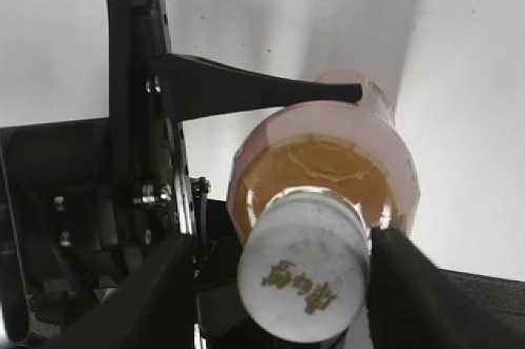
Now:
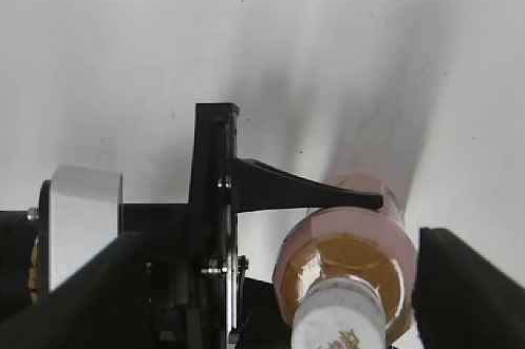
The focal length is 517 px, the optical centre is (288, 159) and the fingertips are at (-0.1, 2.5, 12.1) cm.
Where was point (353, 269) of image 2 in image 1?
[323, 180]
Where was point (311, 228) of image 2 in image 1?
[267, 133]
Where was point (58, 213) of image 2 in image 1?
out of view
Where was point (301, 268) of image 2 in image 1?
[255, 184]
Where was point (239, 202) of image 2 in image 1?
[174, 110]
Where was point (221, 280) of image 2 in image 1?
[164, 210]
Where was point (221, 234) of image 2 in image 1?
[156, 152]
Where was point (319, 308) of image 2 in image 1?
[275, 233]
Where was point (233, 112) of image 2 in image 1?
out of view
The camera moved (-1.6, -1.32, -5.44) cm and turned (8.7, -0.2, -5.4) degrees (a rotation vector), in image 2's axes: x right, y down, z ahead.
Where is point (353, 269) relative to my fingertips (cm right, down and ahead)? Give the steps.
In image 1: (323, 180)
Lens distortion: small
Without the rotation = (323, 180) rotated by (-8.7, 0.2, 5.4) degrees = (320, 263)
Disparity in x = 320 - 353 = -33 px
Pixels from centre = 320 - 288 = 32 px
Depth = (focal length × move right - pixels from centre × move ahead) / disparity = (517 × (-1.6) - 32 × (-5.44)) / (-33) = (-827.2 - (-174.08)) / (-33) = -653.12 / (-33) = 19.8 cm
Right of the camera = (x - centre x) × depth / focal length = (353 - 288) × 19.8 / 517 = 2.5 cm
Down from the camera = (y - centre y) × depth / focal length = (269 - 159) × 19.8 / 517 = 4.2 cm
Offset = (right, down, depth) - fingertips = (2.5, 4.2, 19.8) - (-0.1, 2.5, 12.1) = (2.6, 1.7, 7.7) cm
Would closing now pinch that exact spot? no
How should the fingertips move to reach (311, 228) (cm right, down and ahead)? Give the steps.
In image 1: (267, 133)
Lens distortion: small
Without the rotation = (267, 133) rotated by (-8.7, 0.2, 5.4) degrees = (268, 210)
Disparity in x = 268 - 311 = -43 px
Pixels from centre = 268 - 288 = -20 px
Depth = (focal length × move right - pixels from centre × move ahead) / disparity = (517 × (-1.6) - (-20) × (-5.44)) / (-43) = (-827.2 - 108.8) / (-43) = -936 / (-43) = 21.8 cm
Right of the camera = (x - centre x) × depth / focal length = (311 - 288) × 21.8 / 517 = 1.0 cm
Down from the camera = (y - centre y) × depth / focal length = (228 - 159) × 21.8 / 517 = 2.9 cm
Offset = (right, down, depth) - fingertips = (1.0, 2.9, 21.8) - (-0.1, 2.5, 12.1) = (1.1, 0.4, 9.7) cm
Would closing now pinch that exact spot? no
